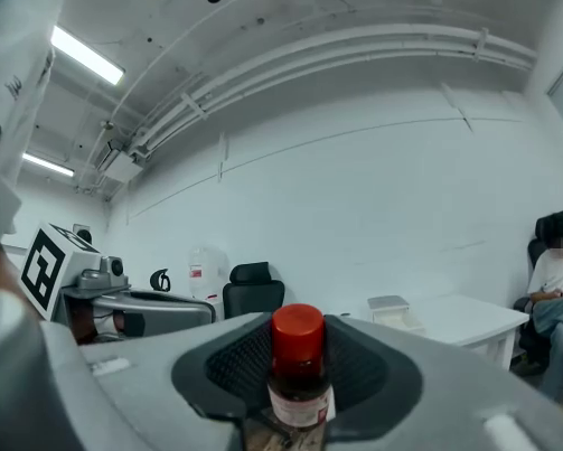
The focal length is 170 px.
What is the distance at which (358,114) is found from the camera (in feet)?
4.175

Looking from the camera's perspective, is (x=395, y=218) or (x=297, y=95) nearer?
(x=395, y=218)

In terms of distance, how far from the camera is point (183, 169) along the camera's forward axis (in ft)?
6.988

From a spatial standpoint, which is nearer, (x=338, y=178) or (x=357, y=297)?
(x=357, y=297)

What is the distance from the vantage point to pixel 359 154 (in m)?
1.199

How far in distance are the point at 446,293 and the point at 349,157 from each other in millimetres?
1229

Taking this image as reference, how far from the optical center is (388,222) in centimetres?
102.3

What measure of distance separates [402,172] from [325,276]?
0.963 m

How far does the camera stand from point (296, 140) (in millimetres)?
1471

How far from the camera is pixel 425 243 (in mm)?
889

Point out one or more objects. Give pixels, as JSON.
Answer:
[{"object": "bottle", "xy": [300, 381]}]

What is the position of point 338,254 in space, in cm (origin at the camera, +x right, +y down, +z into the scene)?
(39.6, 20.4, 112.4)

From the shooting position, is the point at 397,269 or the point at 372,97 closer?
the point at 397,269

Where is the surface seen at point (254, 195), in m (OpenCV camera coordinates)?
(-0.244, -0.273, 1.519)

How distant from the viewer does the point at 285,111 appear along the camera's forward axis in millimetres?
1617

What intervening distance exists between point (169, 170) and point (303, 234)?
2.314 metres

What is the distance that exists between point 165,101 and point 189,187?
1171 millimetres

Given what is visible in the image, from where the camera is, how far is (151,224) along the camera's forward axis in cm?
221.7
